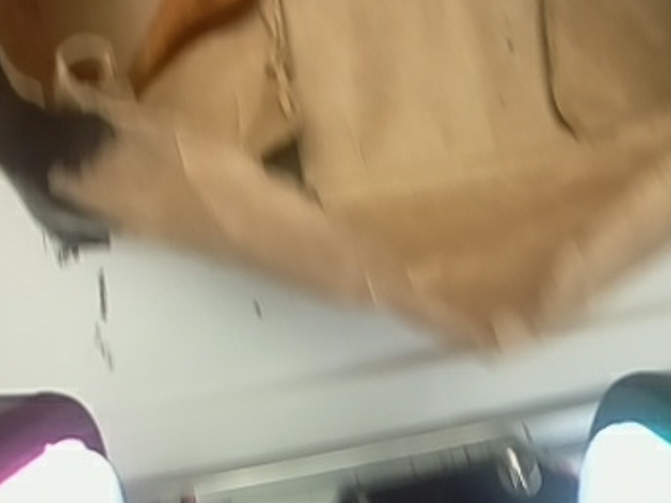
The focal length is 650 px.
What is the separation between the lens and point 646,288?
23.1 centimetres

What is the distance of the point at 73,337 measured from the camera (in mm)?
228

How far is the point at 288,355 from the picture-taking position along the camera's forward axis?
0.231 metres

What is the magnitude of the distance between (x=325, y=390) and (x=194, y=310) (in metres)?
0.054

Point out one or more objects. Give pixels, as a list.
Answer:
- metal rail (382, 464)

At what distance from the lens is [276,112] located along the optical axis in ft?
0.709

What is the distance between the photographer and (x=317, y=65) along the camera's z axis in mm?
217

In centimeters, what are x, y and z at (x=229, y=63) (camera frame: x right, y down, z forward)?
(-3.6, -6.4, 21.7)

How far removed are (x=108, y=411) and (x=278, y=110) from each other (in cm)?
12.2

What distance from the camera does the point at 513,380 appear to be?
23.0 centimetres

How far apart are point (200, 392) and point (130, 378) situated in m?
0.025

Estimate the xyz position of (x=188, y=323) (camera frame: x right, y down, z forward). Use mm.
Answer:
(-52, 26, 230)

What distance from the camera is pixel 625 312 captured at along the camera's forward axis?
9.07 inches

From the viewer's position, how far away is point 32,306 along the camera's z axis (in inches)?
8.94
